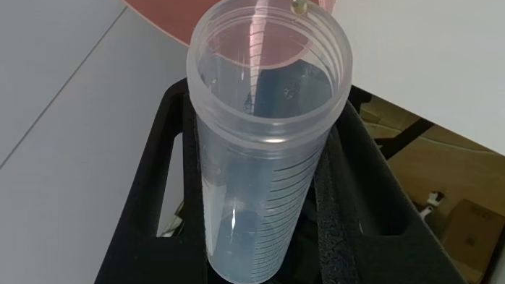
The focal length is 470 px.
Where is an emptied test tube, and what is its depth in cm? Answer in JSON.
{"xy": [264, 140], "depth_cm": 9.7}
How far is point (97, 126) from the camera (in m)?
0.47
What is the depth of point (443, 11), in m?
0.25
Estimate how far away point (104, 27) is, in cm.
41.7
